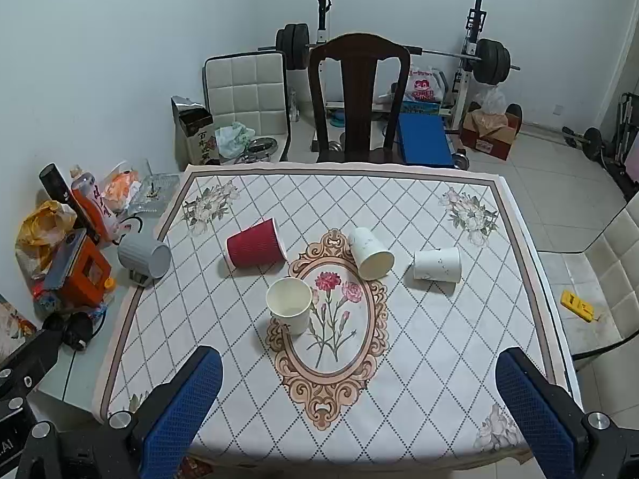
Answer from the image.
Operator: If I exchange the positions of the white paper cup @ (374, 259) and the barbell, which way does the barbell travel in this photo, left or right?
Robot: Left
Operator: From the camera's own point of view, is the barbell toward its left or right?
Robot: Right
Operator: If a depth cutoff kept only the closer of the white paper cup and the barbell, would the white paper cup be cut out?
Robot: No
